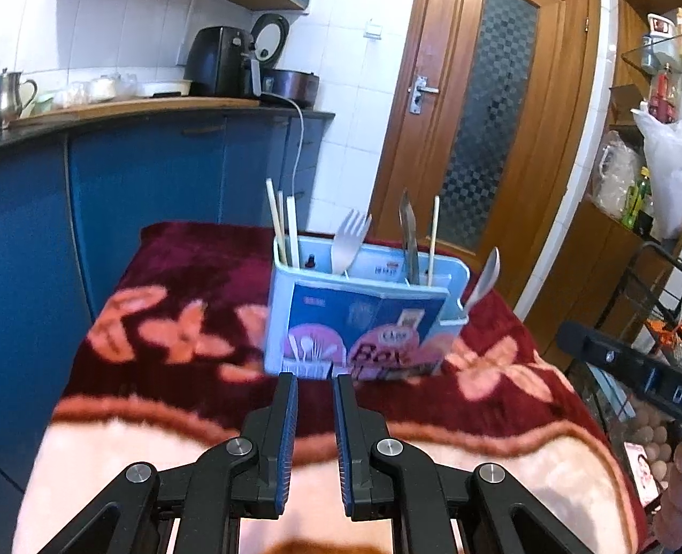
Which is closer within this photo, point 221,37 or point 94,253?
point 94,253

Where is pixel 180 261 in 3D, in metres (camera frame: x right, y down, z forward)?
(-0.220, -0.024, 0.418)

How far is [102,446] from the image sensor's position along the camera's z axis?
6.95 inches

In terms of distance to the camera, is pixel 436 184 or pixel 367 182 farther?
pixel 367 182

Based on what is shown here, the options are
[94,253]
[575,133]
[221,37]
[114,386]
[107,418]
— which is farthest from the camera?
[575,133]

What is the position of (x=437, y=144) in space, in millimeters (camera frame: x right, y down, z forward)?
(432, -589, 1343)

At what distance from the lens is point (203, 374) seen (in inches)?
10.51

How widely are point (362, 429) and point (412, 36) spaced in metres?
1.571

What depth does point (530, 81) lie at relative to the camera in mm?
1086

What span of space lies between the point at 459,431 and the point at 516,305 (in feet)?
4.896

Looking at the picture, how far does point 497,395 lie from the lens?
0.318m

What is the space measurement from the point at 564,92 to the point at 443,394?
1499 mm

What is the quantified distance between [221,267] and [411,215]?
10.42 inches

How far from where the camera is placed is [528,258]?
1.422 meters

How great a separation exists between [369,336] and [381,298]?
42 millimetres

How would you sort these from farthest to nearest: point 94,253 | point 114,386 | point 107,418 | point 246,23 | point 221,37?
point 246,23, point 221,37, point 94,253, point 114,386, point 107,418

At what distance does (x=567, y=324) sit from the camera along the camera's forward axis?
0.157 metres

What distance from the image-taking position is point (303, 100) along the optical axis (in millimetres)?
1265

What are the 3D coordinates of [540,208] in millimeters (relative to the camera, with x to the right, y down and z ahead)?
(928, -329, 1311)

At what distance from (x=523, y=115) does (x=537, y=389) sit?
51.89 inches

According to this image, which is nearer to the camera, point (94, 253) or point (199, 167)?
point (94, 253)

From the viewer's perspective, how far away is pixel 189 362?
0.279 metres

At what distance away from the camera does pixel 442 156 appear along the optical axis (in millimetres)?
1361
